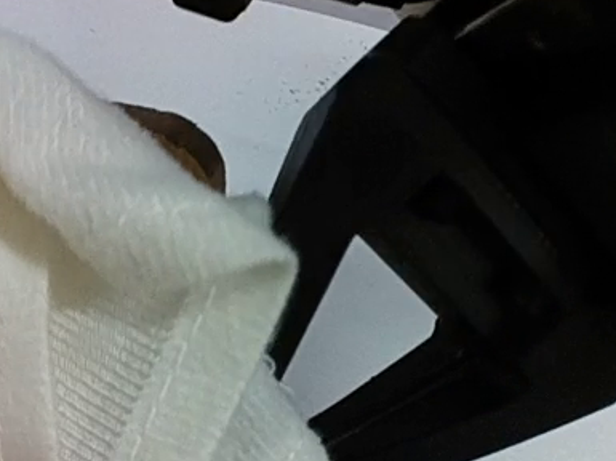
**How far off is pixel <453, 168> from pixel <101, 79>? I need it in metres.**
0.363 m

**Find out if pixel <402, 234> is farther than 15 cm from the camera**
nope

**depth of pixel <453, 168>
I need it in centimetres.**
6.5 cm

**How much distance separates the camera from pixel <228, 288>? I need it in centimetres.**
6.8 cm

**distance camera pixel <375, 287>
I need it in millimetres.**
241 mm

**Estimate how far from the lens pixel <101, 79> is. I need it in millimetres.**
369 mm

